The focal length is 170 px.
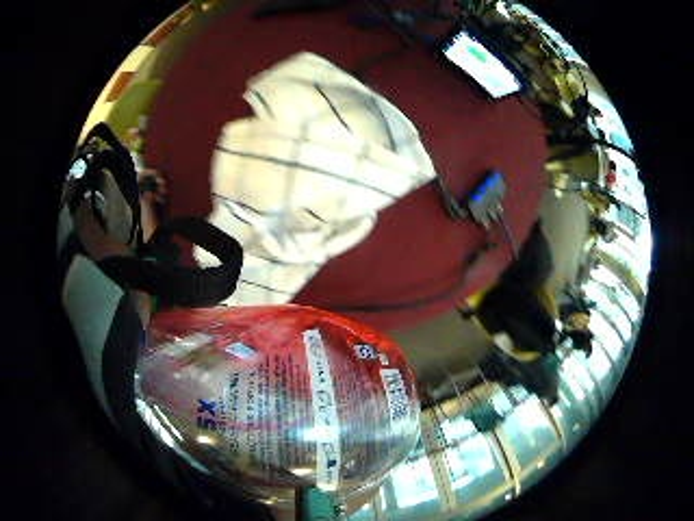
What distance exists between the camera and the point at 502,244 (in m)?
0.260

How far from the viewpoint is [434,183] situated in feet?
0.693

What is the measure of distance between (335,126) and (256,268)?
0.659 ft

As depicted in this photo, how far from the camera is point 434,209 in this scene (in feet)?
0.739

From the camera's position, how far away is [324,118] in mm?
127

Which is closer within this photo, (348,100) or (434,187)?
(348,100)

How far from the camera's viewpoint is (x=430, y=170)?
13.8 centimetres

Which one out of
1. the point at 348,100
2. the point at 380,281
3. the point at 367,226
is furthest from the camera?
the point at 380,281

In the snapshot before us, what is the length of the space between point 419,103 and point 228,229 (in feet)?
0.962

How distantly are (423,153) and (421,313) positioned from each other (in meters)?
0.272

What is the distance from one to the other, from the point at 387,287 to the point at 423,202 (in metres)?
0.141

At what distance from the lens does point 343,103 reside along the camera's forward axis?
4.87 inches

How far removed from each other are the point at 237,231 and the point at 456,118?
0.332 metres

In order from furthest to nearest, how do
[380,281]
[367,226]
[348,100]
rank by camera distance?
[380,281] → [367,226] → [348,100]

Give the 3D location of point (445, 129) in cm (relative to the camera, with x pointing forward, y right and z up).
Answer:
(18.0, 13.0, 16.9)

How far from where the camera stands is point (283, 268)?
0.710ft

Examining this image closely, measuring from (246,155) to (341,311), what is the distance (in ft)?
0.838

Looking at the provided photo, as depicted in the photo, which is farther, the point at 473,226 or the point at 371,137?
the point at 473,226

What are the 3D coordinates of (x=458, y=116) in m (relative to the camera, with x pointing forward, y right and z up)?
(0.173, 0.155, 0.196)

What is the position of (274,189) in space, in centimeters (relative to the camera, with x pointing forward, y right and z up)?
(15.3, -7.9, 6.0)

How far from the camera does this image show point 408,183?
150 mm

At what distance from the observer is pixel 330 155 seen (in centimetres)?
13.8

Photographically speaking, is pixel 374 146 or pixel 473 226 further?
pixel 473 226
